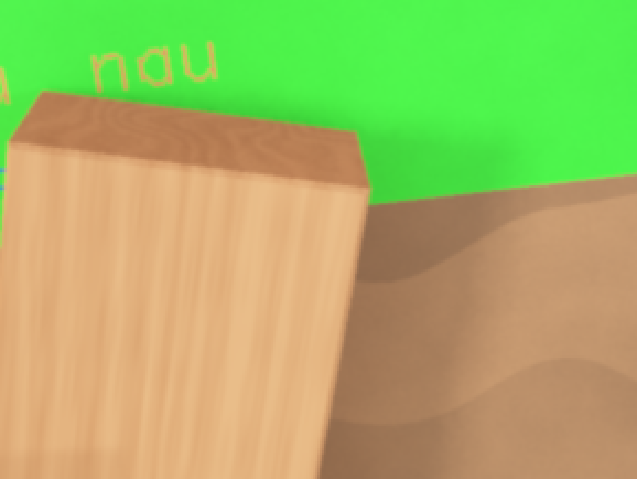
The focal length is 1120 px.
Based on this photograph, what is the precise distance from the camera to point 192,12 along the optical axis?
19.0 centimetres

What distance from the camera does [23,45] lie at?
0.19m

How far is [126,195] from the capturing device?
0.17 metres

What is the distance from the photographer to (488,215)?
20.8 cm

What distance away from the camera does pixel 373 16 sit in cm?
19.2

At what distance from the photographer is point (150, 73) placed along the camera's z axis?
7.62 inches

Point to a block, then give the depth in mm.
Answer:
(155,367), 183 mm

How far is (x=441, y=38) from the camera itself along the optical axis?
0.636 ft
